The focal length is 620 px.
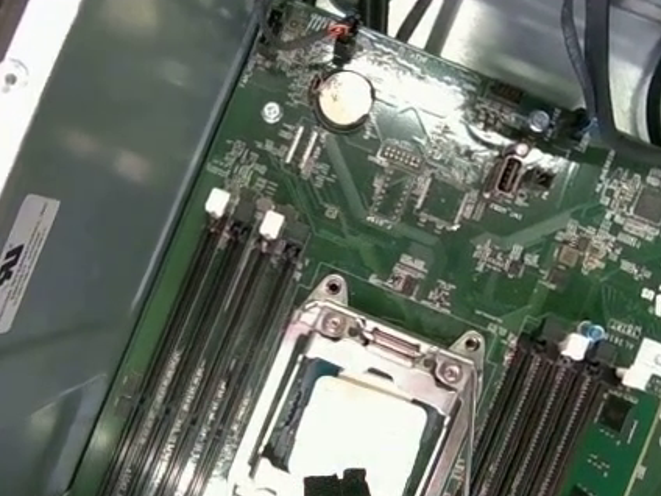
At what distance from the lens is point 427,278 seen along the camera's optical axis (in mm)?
234

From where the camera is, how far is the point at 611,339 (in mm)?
236

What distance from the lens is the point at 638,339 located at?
0.237 metres

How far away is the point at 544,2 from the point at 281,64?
0.363 ft

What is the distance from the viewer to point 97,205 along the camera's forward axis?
0.490ft

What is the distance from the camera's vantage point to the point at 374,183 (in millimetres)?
234

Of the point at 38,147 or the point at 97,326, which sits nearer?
the point at 38,147

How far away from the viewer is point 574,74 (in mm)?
252

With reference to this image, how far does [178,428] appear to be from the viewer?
0.226m

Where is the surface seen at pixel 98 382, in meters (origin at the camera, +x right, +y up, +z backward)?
(-0.083, -0.049, -0.218)

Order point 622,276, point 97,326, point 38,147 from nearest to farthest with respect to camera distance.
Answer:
point 38,147 < point 97,326 < point 622,276

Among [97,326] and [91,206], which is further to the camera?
[97,326]

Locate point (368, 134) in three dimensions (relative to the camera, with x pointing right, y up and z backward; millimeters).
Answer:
(14, 42, -235)

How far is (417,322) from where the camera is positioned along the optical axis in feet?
0.764

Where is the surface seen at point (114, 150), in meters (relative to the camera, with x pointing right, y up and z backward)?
(-0.052, 0.023, -0.147)

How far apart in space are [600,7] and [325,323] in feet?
0.435

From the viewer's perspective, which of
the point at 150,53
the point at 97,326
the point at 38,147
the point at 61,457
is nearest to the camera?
the point at 38,147

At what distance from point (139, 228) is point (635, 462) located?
6.92 inches

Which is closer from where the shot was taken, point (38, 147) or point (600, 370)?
point (38, 147)

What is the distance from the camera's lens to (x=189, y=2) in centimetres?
15.7

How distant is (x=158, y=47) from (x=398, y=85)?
111 millimetres

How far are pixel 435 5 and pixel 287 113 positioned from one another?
0.078 meters

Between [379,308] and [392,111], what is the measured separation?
2.92 inches
